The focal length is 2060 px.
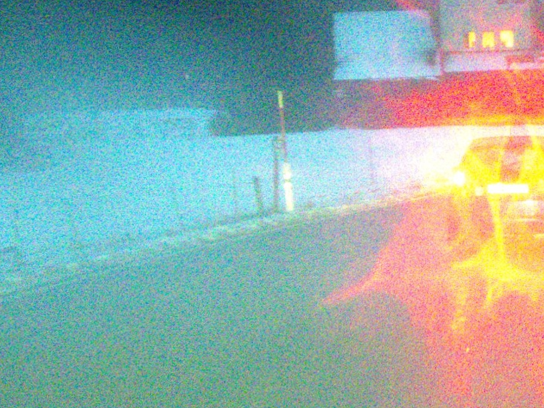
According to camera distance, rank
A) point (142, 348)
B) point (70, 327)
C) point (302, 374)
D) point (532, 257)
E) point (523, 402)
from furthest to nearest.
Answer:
point (532, 257) → point (70, 327) → point (142, 348) → point (302, 374) → point (523, 402)

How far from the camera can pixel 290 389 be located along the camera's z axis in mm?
12950

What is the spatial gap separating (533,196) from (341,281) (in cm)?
396

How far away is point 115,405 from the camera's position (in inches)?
488

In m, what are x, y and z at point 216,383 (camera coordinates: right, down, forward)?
(-0.35, 1.13, 13.18)

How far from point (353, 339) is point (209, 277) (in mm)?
5625

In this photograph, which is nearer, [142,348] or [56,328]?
[142,348]

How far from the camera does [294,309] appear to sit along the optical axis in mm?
18332

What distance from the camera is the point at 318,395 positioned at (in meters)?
12.6

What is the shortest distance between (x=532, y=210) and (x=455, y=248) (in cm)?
107

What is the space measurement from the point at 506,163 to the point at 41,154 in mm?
14469

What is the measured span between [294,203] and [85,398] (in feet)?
80.0

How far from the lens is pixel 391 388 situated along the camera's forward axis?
513 inches

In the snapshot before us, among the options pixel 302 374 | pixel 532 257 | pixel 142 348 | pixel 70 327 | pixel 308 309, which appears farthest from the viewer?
pixel 532 257

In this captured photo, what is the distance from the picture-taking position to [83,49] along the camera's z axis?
38767mm

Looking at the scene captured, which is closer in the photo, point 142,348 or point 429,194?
point 142,348

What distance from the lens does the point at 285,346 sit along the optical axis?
1537 cm

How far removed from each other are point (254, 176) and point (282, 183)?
507 millimetres

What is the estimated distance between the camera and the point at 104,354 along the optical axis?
49.8 ft

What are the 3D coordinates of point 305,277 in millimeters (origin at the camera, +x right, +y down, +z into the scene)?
(366, 793, 22359)

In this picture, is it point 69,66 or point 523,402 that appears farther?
point 69,66

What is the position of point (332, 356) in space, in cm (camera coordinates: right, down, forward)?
(44, 111, 1510)

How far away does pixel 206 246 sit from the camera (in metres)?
28.2
